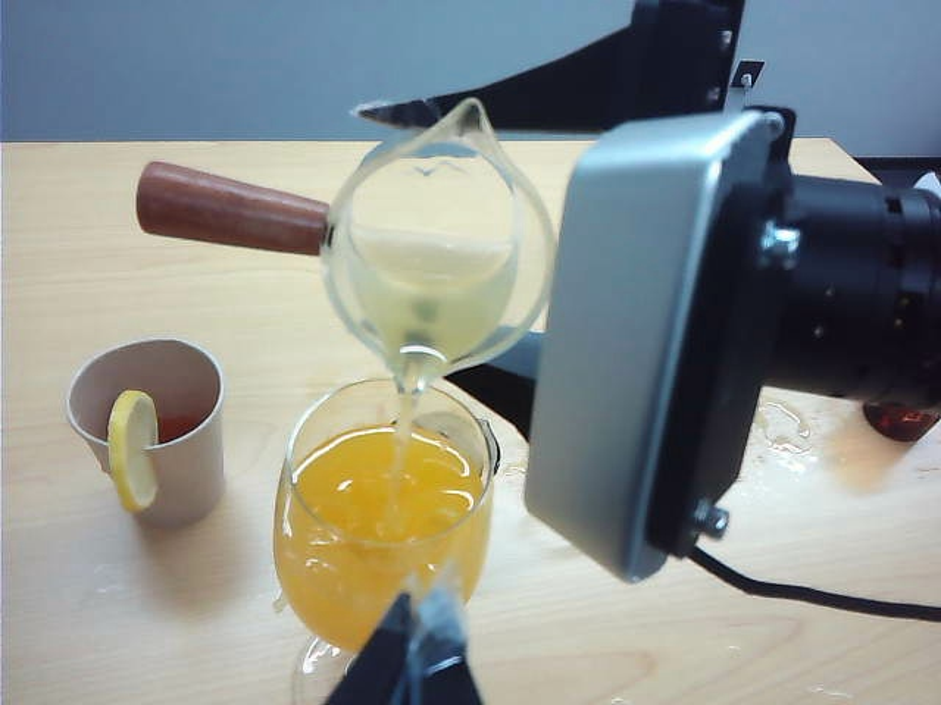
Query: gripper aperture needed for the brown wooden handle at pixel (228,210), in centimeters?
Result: around 1.6cm
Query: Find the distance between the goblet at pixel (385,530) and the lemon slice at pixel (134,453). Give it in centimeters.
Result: around 15.4cm
